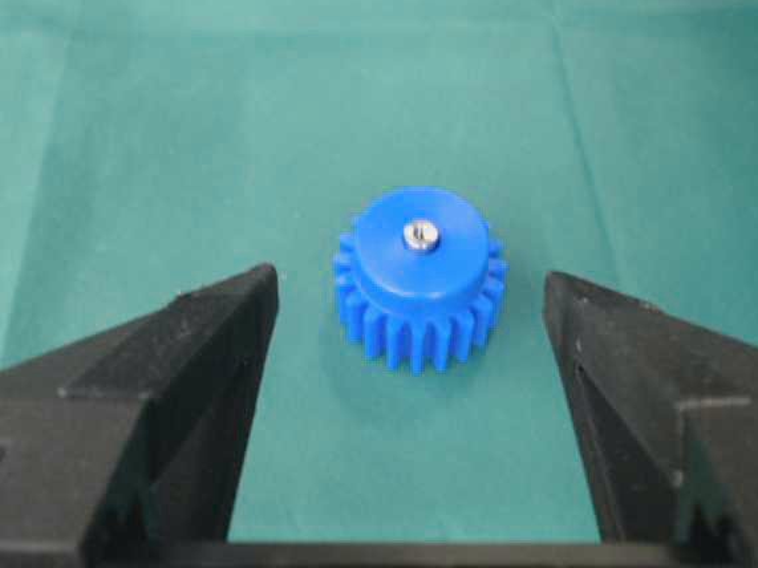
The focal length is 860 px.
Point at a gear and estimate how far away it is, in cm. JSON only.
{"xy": [420, 268], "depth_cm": 30.4}
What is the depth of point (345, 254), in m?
0.324
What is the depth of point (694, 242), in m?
0.369
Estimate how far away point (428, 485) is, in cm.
30.6
